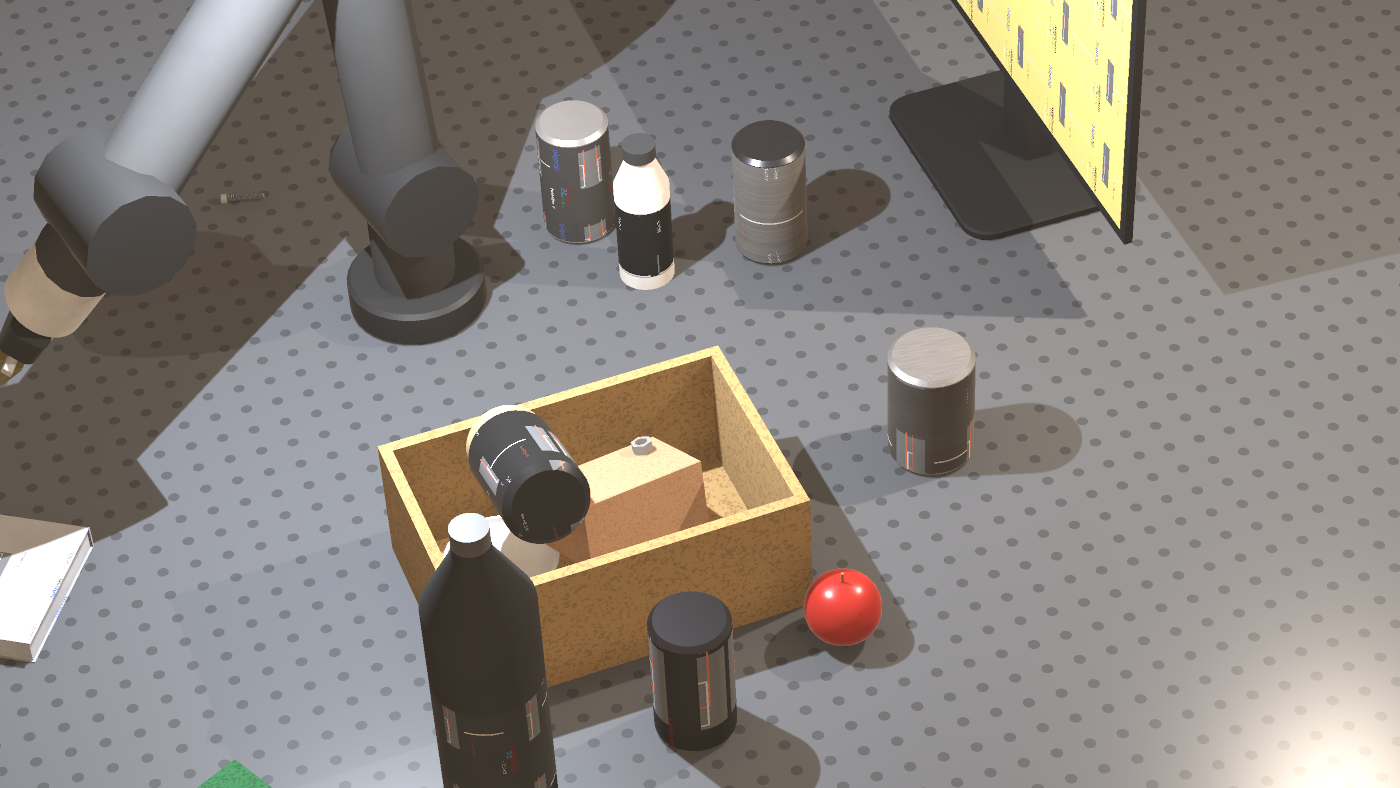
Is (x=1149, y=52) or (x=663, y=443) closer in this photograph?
(x=663, y=443)

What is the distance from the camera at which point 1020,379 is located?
3.027 m

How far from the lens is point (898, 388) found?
2.890 meters

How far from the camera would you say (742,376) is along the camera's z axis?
3.045 metres

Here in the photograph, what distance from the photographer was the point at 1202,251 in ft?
10.302

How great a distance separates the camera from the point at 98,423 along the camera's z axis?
3.035 metres

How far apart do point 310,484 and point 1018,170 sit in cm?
73.7

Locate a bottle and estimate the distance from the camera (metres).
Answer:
(486,666), 2.523 metres

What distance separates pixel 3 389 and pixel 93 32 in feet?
1.703

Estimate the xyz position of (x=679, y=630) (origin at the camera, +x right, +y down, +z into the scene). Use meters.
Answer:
(-0.016, 0.182, 2.661)

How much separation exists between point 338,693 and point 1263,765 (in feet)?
2.427

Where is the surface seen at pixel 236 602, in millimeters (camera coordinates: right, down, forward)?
(-385, 173, 2870)

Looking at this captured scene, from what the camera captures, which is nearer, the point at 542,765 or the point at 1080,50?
the point at 542,765

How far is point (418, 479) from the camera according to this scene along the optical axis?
2.854 meters

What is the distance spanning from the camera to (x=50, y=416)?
3.044 meters

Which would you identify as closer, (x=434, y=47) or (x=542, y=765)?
(x=542, y=765)

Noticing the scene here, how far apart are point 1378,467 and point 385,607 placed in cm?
84.7

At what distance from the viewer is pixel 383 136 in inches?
116.34

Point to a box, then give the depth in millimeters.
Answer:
[637,500], 2809 millimeters
